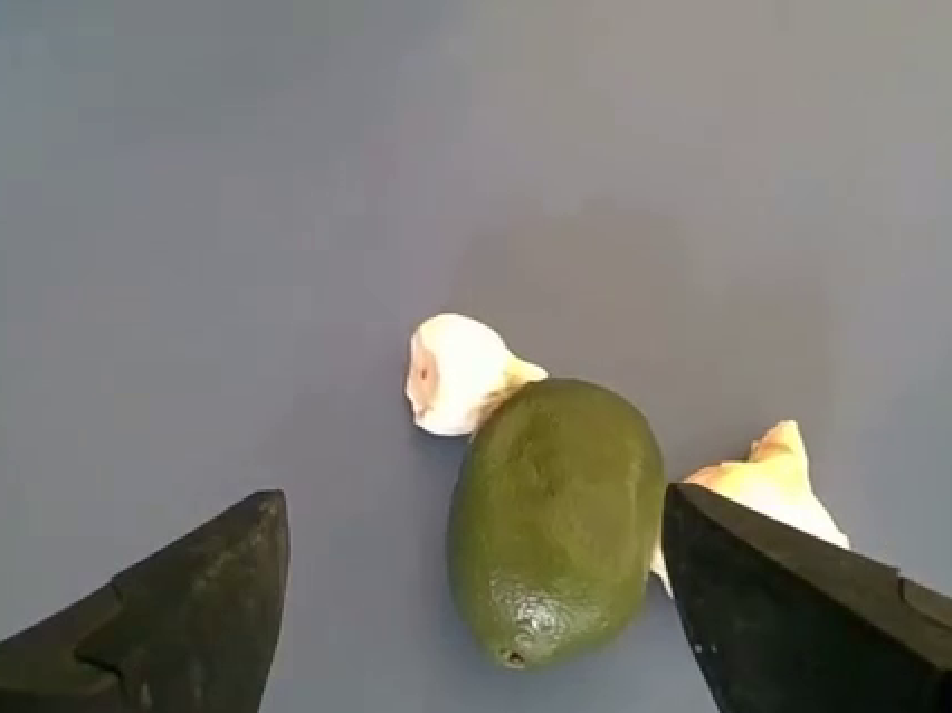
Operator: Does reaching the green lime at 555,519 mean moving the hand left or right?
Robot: Right
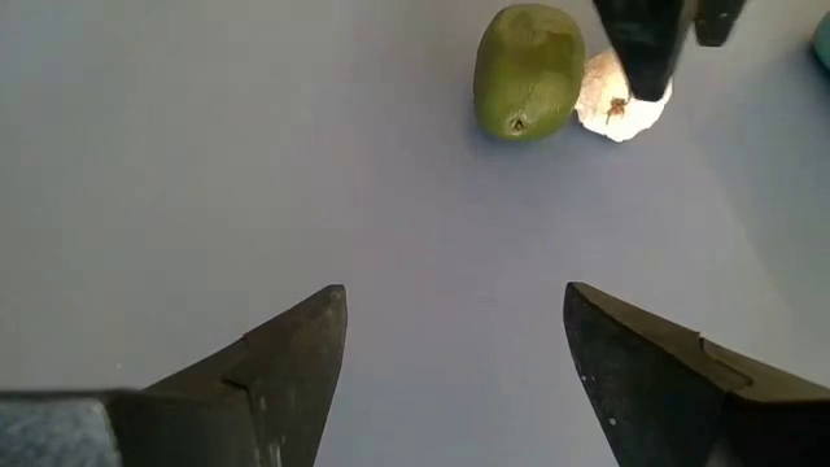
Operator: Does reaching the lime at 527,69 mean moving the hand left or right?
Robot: Right
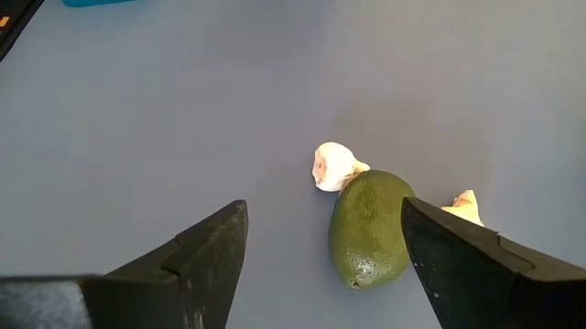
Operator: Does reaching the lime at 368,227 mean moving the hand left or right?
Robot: Right
